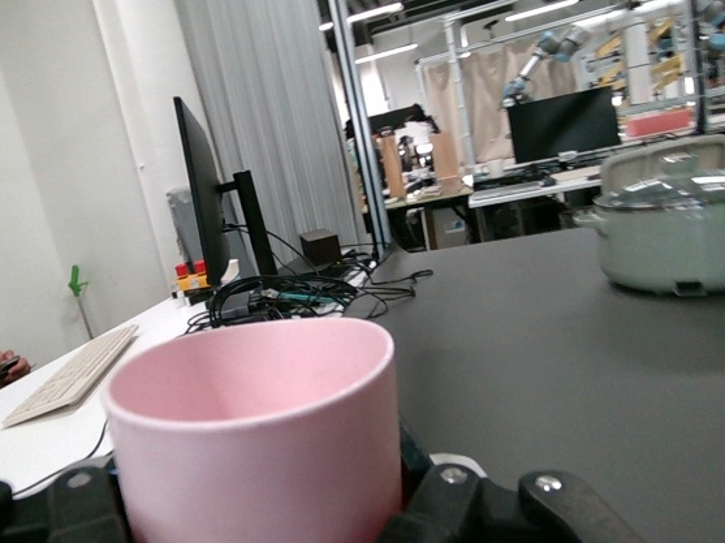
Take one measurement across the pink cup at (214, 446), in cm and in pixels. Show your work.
Actual size ≈ 5.7 cm
Opposite edges: (115, 452), (397, 436)
Size in pixels = √((397 - 115)² + (452 - 436)²) = 282 px
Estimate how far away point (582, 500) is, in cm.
10.0
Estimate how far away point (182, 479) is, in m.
0.089
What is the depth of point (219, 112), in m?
2.776
